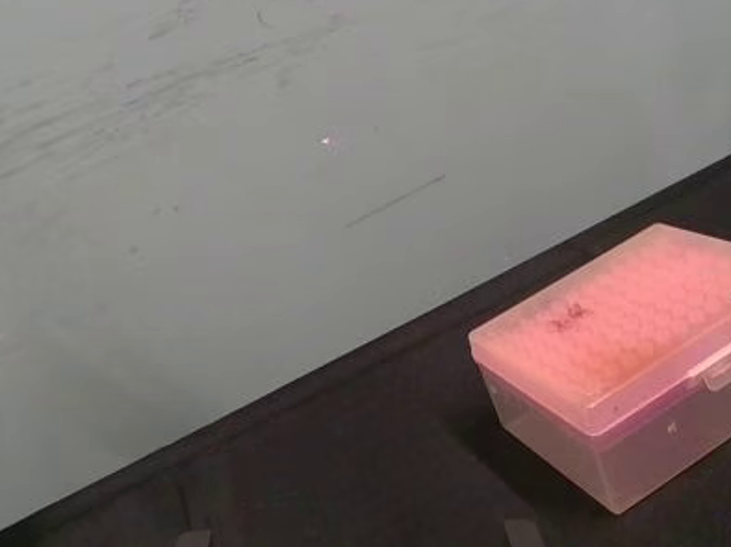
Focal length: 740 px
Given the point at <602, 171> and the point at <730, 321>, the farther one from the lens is the point at <602, 171>.
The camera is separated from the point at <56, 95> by fifty-seven centimetres.
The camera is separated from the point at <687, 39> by seventy-four centimetres.
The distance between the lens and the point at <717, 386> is twenty-seven centimetres.
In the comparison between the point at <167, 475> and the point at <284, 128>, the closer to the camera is the point at <167, 475>.
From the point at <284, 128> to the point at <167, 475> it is thirty-four centimetres.
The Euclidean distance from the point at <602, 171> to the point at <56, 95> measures fifty-two centimetres.
